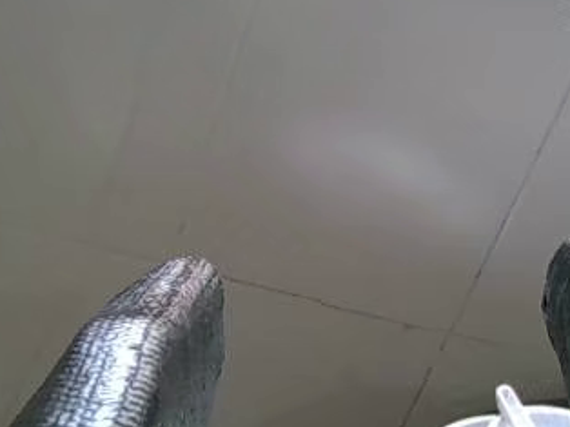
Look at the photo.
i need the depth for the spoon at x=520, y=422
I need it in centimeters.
34.6
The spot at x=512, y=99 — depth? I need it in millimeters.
437
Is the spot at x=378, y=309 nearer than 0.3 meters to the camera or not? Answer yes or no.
no
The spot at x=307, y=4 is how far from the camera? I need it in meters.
0.400
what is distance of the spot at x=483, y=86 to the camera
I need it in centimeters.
43.1
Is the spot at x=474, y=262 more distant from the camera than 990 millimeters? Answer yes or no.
no
